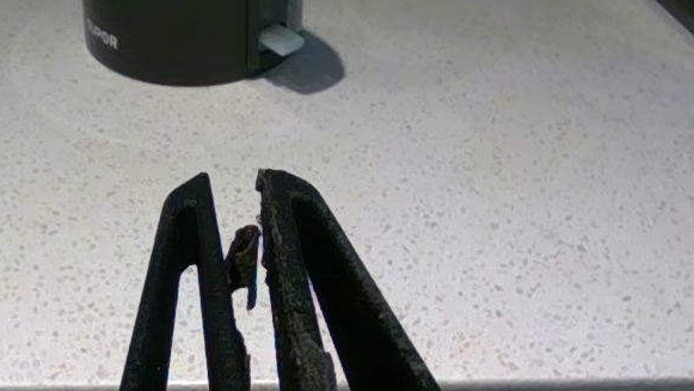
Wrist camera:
- whats closer to the camera the spot at column 364, row 47 or the spot at column 201, row 37
= spot at column 201, row 37
- whats closer to the camera the spot at column 583, row 263 or the spot at column 587, row 57
= spot at column 583, row 263
- Where along the depth axis is the spot at column 35, row 183, counting from the camera? In cm, please. Just the number.
= 33.1
- Between the spot at column 587, row 57 and the spot at column 35, row 183, what's the distance? In cm, please. Just the number.
= 30.8
- Could you check if the spot at column 659, row 215 is closer to the camera than 20 centimeters?
= no
- Find the distance between the spot at column 583, row 263 and the spot at column 364, row 47. In cm, please. Just the number.
= 18.0
